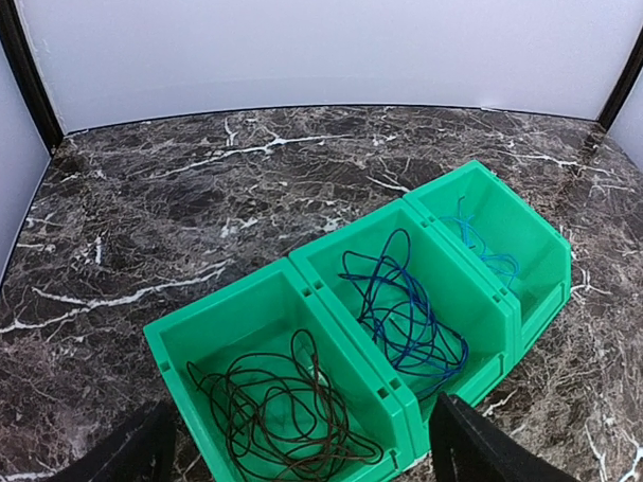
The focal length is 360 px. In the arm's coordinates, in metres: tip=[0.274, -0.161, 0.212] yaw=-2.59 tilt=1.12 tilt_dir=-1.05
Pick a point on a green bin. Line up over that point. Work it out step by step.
Green bin: pixel (409, 403)
Spot straight below the gripper: (290, 462)
Gap right in the picture ≈ 0.074 m
Gap up in the picture ≈ 0.029 m
Picture right, in the arm's axes = (cos(yaw), sin(yaw)) = (cos(-2.59), sin(-2.59)) = (-0.852, -0.524)
Picture up, in the arm's axes = (-sin(yaw), cos(yaw)) = (0.524, -0.852)
Move = gap right · picture right + gap up · picture up = 0.074 · (-0.852, -0.524) + 0.029 · (0.524, -0.852) = (-0.048, -0.063) m
New position = tip + move = (0.274, -0.161) + (-0.048, -0.063) = (0.226, -0.224) m
Distance to move = √((-0.048)² + (-0.063)²) = 0.079 m
Lined up before the move (within 0.02 m)? 0.079 ≥ 0.02, so no
